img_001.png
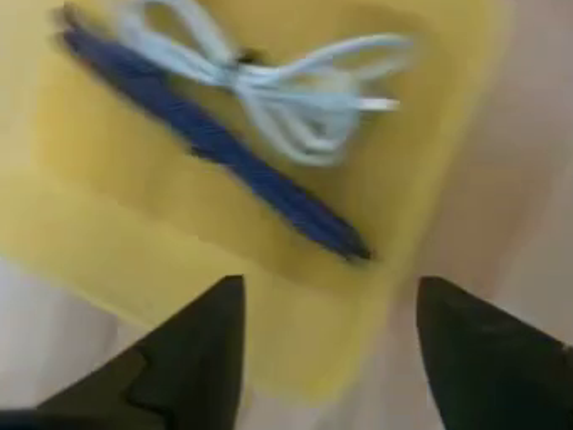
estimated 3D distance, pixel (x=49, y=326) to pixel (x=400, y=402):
16.3 cm.
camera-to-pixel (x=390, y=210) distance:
20.1 cm.
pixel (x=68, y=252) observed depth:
24.6 cm.
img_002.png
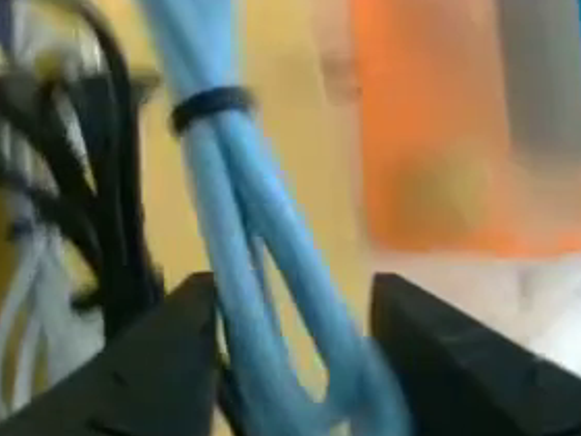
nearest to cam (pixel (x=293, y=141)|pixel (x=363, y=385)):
Pixel (x=363, y=385).
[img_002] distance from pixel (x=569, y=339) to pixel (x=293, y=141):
32.5 cm.
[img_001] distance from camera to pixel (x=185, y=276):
23.1 cm.
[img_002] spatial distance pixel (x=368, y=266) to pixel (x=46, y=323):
16.7 cm.
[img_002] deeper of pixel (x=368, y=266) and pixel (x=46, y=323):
Pixel (x=368, y=266).
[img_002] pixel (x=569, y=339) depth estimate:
49.7 cm.
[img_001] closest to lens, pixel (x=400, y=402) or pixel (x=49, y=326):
Pixel (x=400, y=402).
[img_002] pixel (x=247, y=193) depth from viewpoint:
9.3 cm.
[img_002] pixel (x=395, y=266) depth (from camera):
31.6 cm.
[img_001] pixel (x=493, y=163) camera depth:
18.8 cm.
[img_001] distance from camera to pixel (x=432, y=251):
19.9 cm.
